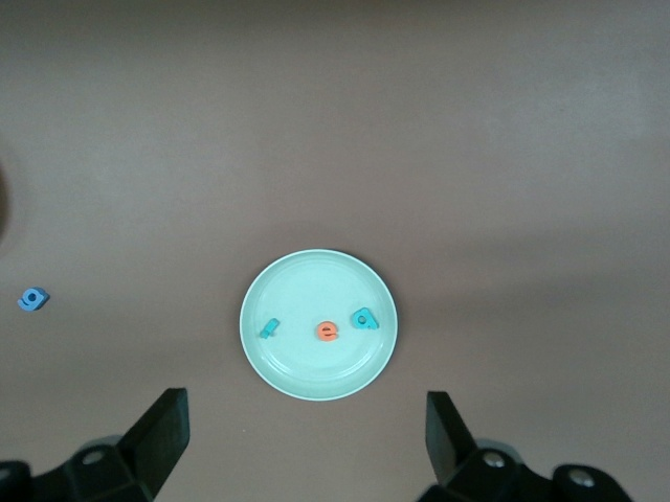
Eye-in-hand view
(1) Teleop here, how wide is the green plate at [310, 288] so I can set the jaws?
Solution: 19.9 cm
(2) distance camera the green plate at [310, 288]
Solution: 52.2 cm
